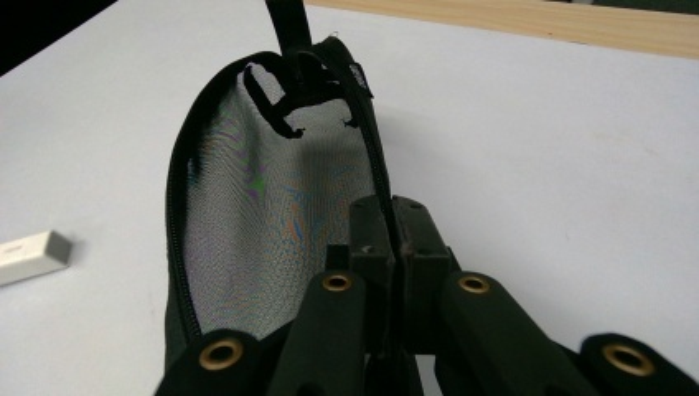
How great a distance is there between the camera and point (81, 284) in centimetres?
21.9

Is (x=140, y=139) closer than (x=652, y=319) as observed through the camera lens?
No

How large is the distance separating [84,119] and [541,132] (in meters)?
0.373

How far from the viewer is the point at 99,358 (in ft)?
0.624

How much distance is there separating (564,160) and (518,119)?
4.2 centimetres

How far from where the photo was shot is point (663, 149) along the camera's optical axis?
0.674 feet

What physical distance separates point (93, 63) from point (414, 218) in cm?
43.3

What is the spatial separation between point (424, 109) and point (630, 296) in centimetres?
16.2

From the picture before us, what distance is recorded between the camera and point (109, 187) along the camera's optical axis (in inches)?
10.36

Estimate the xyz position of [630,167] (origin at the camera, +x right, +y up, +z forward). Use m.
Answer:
(0.161, 0.017, 0.203)

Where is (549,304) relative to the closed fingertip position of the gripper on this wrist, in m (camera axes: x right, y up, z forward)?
(0.086, -0.044, 0.056)

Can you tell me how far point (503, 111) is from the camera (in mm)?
244

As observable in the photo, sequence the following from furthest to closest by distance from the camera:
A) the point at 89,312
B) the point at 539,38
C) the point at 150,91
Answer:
the point at 150,91 → the point at 539,38 → the point at 89,312

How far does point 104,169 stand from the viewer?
0.903 ft

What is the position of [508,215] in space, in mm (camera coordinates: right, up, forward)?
(89, -10, 199)

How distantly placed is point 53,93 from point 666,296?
0.505 meters

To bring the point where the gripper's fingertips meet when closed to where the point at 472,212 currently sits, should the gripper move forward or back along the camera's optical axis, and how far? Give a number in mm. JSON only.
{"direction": "forward", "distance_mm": 91}

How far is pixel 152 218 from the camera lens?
0.787ft

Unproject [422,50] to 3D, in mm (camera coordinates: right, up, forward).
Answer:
(62, 123, 298)

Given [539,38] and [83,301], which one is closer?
[83,301]

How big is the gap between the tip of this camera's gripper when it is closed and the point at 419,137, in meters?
0.144

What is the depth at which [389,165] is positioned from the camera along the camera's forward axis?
0.234m

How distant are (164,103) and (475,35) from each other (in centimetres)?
27.3

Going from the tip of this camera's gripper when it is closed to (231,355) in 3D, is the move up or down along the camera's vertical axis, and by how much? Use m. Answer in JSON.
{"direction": "down", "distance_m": 0.018}

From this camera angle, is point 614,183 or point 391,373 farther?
point 614,183

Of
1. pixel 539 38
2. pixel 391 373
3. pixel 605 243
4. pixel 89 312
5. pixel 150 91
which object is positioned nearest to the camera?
pixel 391 373

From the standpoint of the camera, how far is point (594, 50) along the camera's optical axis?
26.3 centimetres
